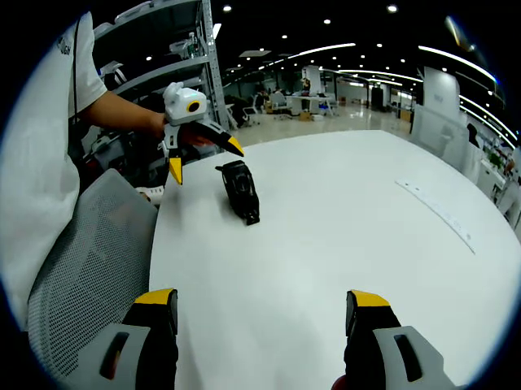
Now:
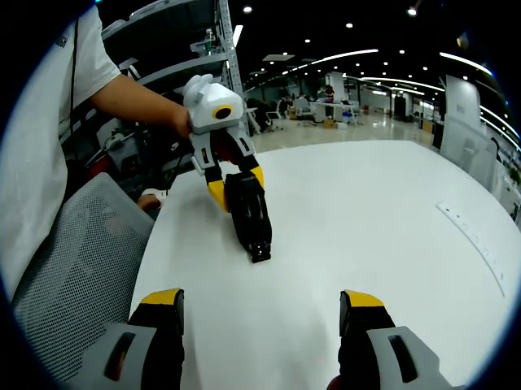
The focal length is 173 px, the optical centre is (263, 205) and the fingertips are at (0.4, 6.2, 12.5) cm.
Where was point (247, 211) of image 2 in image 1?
[241, 187]
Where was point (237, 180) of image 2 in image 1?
[230, 167]
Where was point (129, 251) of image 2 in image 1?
[141, 238]
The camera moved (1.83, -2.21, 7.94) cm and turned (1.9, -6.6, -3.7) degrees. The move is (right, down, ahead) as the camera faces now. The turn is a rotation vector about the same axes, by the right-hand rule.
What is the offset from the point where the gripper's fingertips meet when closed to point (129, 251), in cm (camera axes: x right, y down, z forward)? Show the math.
Match in image 1: (141, 238)
Lens distortion: too large to triangulate
Depth ≈ 23.2 cm
Right of the camera ≈ -23.7 cm
Down from the camera ≈ 8.2 cm
From the fingertips = (right, down, depth) - fingertips = (-23.7, 8.2, 23.2) - (0.4, 6.2, 12.5) = (-24.1, 2.0, 10.7) cm
Would the fingertips close on that exact spot? no
